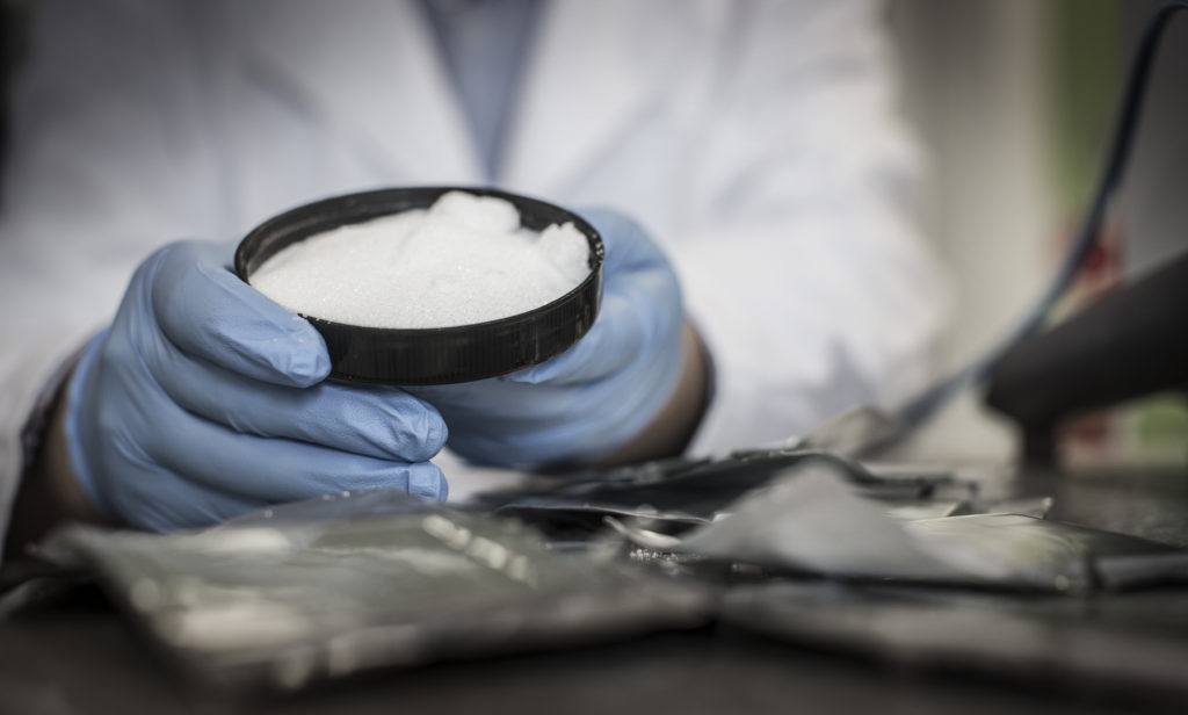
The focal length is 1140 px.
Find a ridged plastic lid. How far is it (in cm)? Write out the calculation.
Location: (435, 344)
Edges: (236, 258), (588, 329)
Size in pixels = √((588 - 236)² + (329 - 258)²) = 359 px
True size ≈ 9.5 cm
Depth = focal length × true size / size in pixels = 1140 × 9.5 / 359 = 30.2 cm
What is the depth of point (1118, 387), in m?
0.491
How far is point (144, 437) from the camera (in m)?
0.375
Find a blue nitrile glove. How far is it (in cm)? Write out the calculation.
Location: (230, 405)
Edges: (77, 369), (436, 452)
Size in pixels = √((436 - 77)² + (452 - 369)²) = 368 px
True size ≈ 11.7 cm
Depth = focal length × true size / size in pixels = 1140 × 11.7 / 368 = 36.2 cm
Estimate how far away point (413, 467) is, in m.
0.352
